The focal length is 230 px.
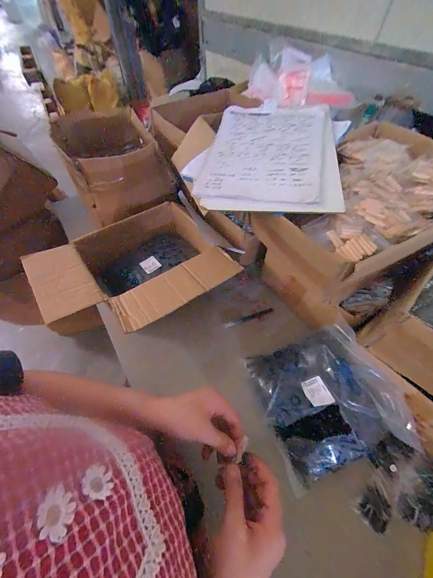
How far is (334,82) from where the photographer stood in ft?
2.495

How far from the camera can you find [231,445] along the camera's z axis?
0.309 meters

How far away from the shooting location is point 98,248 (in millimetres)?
558

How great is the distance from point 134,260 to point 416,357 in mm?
588

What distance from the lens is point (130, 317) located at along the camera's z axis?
1.330 feet

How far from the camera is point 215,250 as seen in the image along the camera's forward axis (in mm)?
505

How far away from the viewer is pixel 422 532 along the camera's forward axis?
340 mm

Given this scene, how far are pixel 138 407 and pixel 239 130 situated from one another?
53.8cm

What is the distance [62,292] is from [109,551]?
400mm

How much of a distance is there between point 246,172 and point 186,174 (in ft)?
0.382

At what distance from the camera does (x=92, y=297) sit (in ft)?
1.459

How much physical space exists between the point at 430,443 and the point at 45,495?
544 mm

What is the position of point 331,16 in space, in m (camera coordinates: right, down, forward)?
(0.322, -0.764, 0.643)

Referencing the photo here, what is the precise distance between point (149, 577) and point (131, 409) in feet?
0.531

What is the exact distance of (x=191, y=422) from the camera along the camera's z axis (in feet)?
1.017

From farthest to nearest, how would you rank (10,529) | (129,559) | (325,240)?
(325,240) → (129,559) → (10,529)

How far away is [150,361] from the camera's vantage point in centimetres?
53.4

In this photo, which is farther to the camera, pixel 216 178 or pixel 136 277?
pixel 136 277

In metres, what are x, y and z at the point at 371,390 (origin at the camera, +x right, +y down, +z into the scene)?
(0.263, 0.173, 0.388)

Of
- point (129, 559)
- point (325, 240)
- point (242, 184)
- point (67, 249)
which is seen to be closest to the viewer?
point (129, 559)

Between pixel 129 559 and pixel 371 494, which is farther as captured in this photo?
pixel 371 494

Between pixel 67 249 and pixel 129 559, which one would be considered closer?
pixel 129 559

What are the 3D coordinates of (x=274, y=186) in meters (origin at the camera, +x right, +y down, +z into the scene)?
(0.097, -0.170, 0.381)
